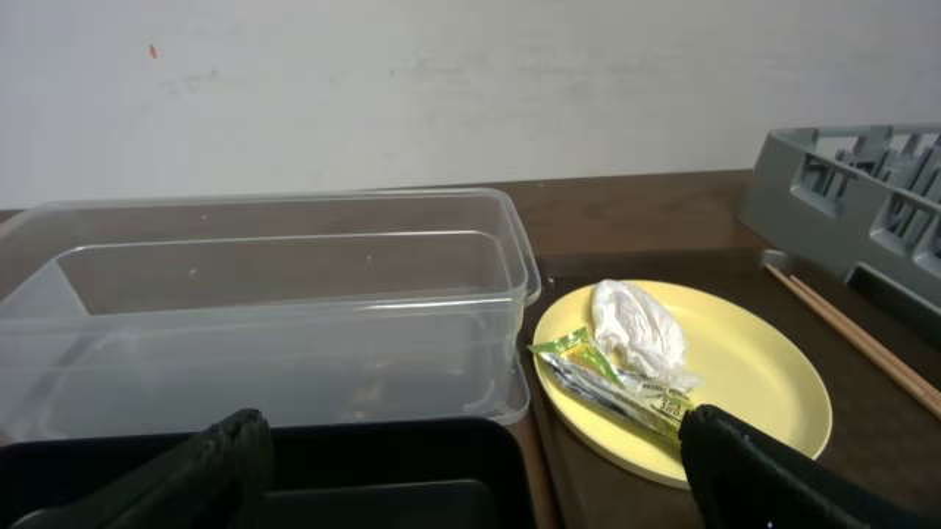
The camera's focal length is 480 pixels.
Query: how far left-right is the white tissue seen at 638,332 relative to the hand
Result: right by 115 millimetres
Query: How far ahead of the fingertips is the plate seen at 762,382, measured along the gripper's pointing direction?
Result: 184 millimetres
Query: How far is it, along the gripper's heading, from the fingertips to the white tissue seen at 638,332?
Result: 209 millimetres
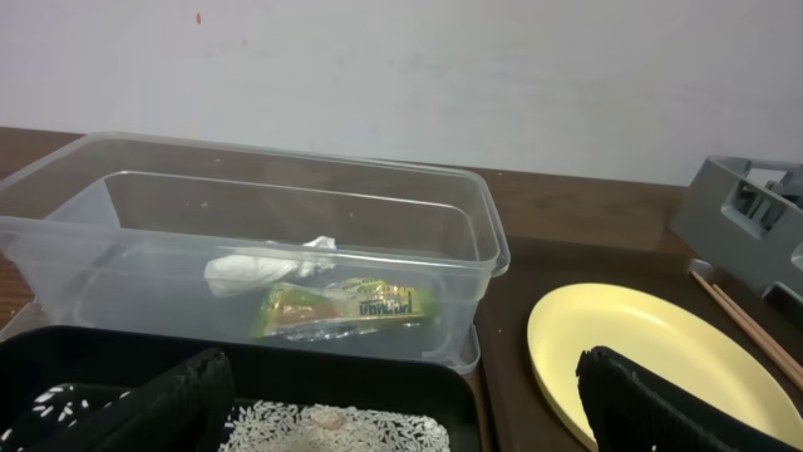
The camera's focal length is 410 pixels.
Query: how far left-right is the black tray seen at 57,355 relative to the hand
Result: left by 205 millimetres
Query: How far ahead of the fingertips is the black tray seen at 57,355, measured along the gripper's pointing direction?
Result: 109 millimetres
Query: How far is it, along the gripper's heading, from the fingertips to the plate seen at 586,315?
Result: 217 millimetres
